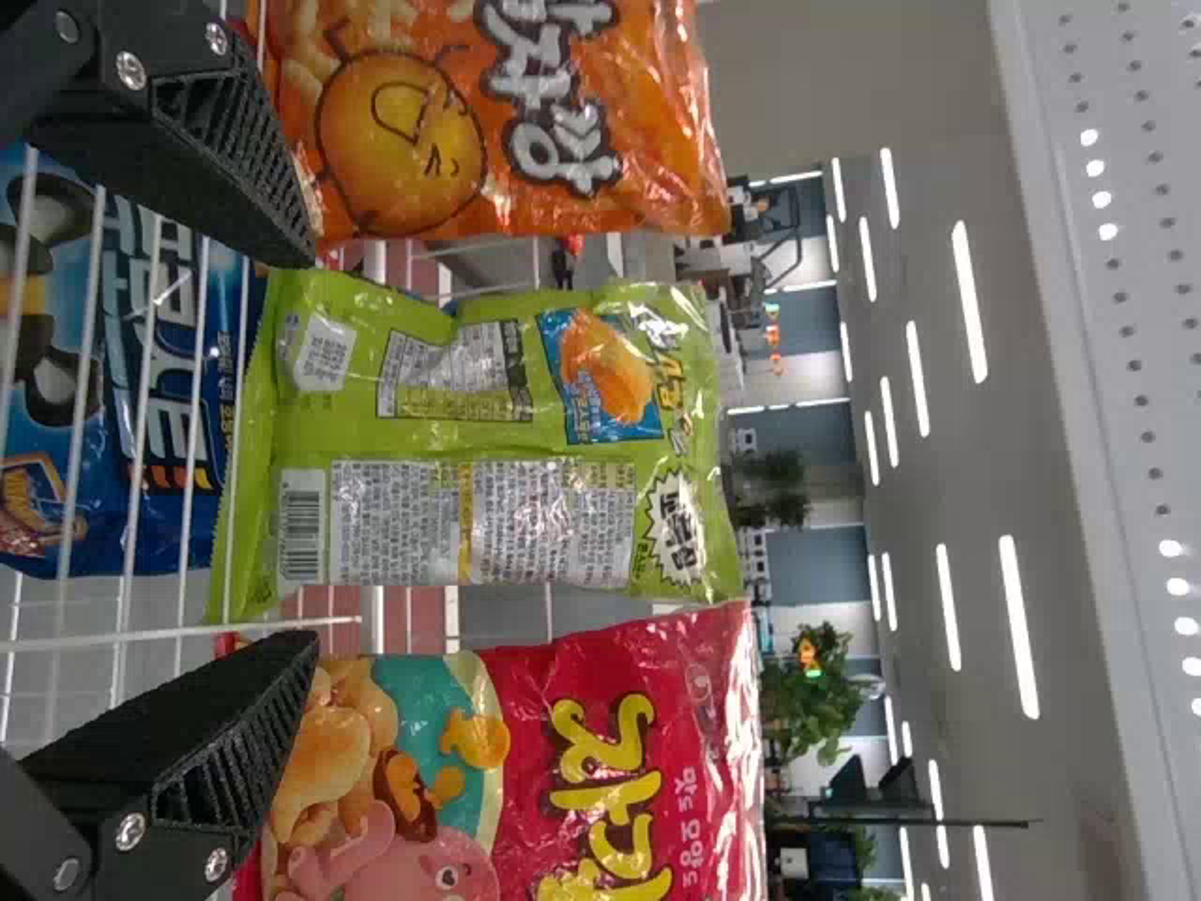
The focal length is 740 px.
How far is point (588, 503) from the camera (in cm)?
32.0
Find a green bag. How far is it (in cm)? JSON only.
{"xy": [471, 442], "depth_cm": 31.9}
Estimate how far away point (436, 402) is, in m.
0.322
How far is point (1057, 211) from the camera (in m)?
0.328
